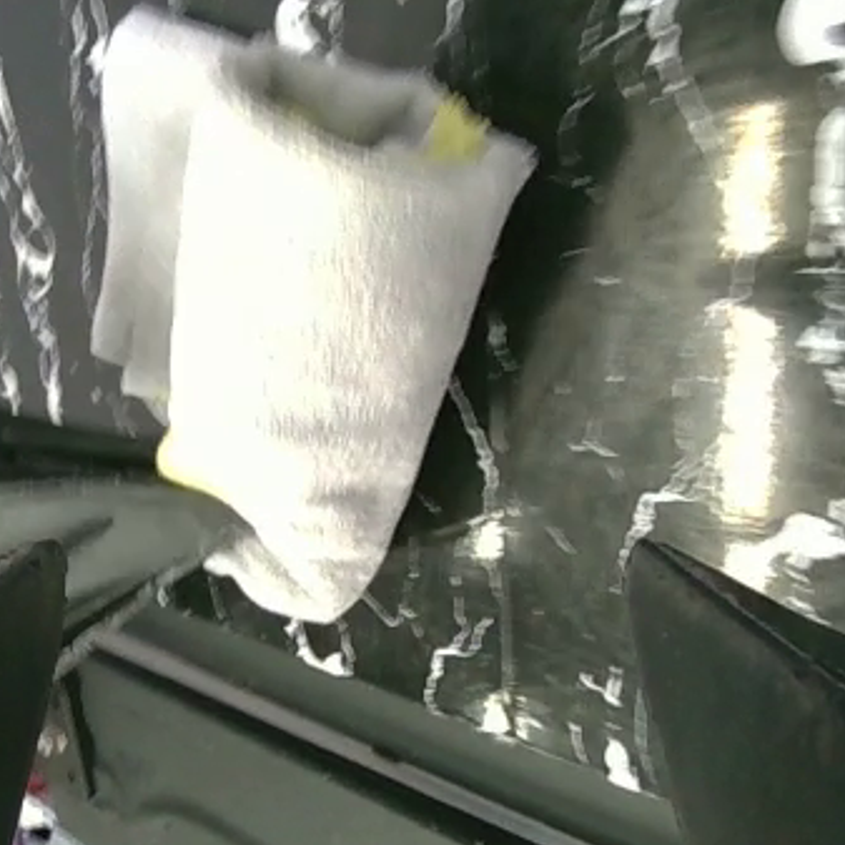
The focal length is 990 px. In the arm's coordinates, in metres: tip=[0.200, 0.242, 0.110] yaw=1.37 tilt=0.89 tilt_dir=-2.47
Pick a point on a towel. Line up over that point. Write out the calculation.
Towel: pixel (339, 199)
Going straight down, the gripper lands at: (654, 412)
Offset right in the image ≈ -0.043 m
Offset up in the image ≈ 0.047 m
Image right, in the arm's axes = (cos(yaw), sin(yaw)) = (cos(1.37), sin(1.37)) = (0.199, 0.980)
Image up, in the arm's axes = (-sin(yaw), cos(yaw)) = (-0.980, 0.199)
Move = offset right · image right + offset up · image up = -0.043 · (0.199, 0.980) + 0.047 · (-0.980, 0.199) = (-0.055, -0.033) m
Goal = tip + move = (0.200, 0.242) + (-0.055, -0.033) = (0.145, 0.209) m
Distance to move = √((-0.055)² + (-0.033)²) = 0.064 m
Lined up before moving (within 0.02 m)? 0.064 ≥ 0.02, so no
